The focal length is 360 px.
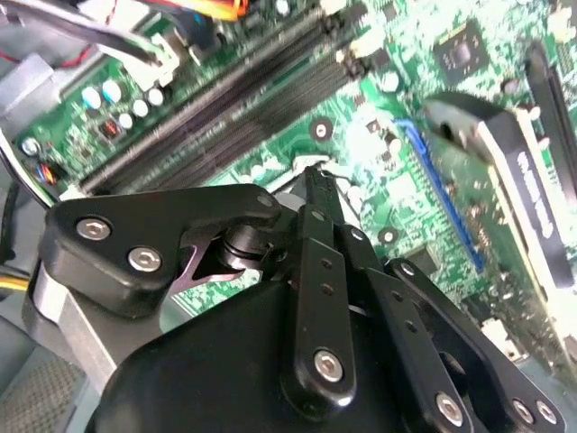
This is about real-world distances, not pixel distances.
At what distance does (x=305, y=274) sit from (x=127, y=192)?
13.3 cm

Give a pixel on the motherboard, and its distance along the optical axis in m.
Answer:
[270,135], 0.172 m

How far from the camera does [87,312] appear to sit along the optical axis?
6.9 centimetres

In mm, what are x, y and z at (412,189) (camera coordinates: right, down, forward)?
(68, -13, 194)

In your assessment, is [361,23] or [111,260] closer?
[111,260]

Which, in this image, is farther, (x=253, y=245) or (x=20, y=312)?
(x=20, y=312)

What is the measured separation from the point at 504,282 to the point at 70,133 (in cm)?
22.5

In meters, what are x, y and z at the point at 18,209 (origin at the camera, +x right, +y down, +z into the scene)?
(-0.149, -0.003, 0.195)

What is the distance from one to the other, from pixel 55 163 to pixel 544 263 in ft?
0.71

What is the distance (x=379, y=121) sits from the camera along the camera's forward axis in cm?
17.5

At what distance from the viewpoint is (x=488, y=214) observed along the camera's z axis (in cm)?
13.7

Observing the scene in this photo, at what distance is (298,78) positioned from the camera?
16.1 centimetres

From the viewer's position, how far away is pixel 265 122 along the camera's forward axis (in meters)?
0.17

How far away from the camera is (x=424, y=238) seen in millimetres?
209

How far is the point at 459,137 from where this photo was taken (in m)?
0.13

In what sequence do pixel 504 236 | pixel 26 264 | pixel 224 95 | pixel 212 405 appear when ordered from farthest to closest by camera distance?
pixel 26 264 > pixel 224 95 > pixel 504 236 > pixel 212 405

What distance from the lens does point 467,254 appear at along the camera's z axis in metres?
0.21

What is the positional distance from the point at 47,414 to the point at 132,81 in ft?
0.48
